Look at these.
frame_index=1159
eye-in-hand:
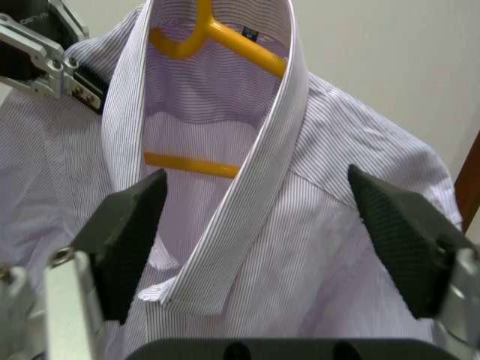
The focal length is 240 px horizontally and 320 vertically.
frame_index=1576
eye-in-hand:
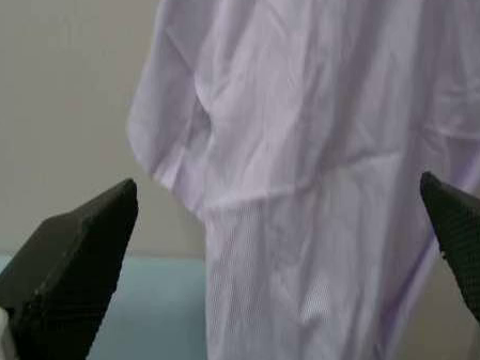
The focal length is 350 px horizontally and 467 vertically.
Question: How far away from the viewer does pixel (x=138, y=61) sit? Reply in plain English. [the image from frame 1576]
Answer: The picture puts pixel (x=138, y=61) at a depth of 0.59 meters.

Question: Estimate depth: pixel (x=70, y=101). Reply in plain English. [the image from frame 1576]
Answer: The camera sees pixel (x=70, y=101) at a depth of 0.59 meters.

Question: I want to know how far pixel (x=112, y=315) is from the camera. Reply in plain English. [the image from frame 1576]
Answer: As far as I can tell, pixel (x=112, y=315) is 0.62 meters from the camera.

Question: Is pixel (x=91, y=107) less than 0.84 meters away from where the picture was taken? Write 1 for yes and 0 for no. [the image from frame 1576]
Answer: 1

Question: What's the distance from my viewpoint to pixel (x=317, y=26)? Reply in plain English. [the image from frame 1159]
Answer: Pixel (x=317, y=26) appears at a camera distance of 0.59 meters.

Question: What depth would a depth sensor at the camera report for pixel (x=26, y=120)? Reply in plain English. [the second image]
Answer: The z-distance from the camera to pixel (x=26, y=120) is 0.58 meters.

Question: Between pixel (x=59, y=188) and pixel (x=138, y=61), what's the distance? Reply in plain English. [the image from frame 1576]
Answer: The vector from pixel (x=59, y=188) to pixel (x=138, y=61) has a length of 0.21 meters.

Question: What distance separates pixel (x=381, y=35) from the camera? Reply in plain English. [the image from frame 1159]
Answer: The distance from the camera to pixel (x=381, y=35) is 0.57 meters.

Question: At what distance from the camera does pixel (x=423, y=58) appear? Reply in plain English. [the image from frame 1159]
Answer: The depth of pixel (x=423, y=58) is 0.56 meters.

